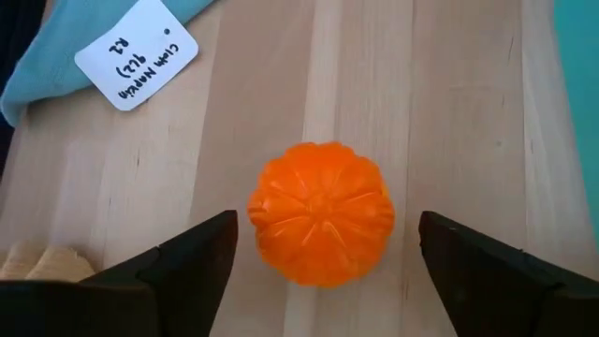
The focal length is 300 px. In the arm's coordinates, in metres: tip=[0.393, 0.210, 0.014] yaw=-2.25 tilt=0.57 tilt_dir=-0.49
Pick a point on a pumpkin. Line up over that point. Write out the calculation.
Pumpkin: pixel (321, 212)
Spot straight below the gripper: (330, 224)
Error right in the picture ≈ -0.001 m
Error up in the picture ≈ 0.003 m
Picture right, in the arm's axes = (cos(yaw), sin(yaw)) = (cos(-2.25), sin(-2.25)) = (-0.628, -0.778)
Picture up, in the arm's axes = (-sin(yaw), cos(yaw)) = (0.778, -0.628)
Move = error right × picture right + error up × picture up = -0.001 × (-0.628, -0.778) + 0.003 × (0.778, -0.628) = (0.003, -0.001) m
New position = tip + move = (0.393, 0.210) + (0.003, -0.001) = (0.396, 0.209) m
Length of the move = √(0.003² + (-0.001)²) = 0.003 m
Lined up already (within 0.02 m)? 0.003 < 0.02, so yes
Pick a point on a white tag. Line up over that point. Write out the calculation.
White tag: pixel (138, 55)
Spot straight below the gripper: (330, 224)
Error right in the picture ≈ -0.090 m
Error up in the picture ≈ 0.081 m
Picture right, in the arm's axes = (cos(yaw), sin(yaw)) = (cos(-2.25), sin(-2.25)) = (-0.628, -0.778)
Picture up, in the arm's axes = (-sin(yaw), cos(yaw)) = (0.778, -0.628)
Move = error right × picture right + error up × picture up = -0.090 × (-0.628, -0.778) + 0.081 × (0.778, -0.628) = (0.120, 0.019) m
New position = tip + move = (0.393, 0.210) + (0.120, 0.019) = (0.513, 0.229) m
Length of the move = √(0.120² + 0.019²) = 0.121 m
Lined up already (within 0.02 m)? 0.121 ≥ 0.02, so no
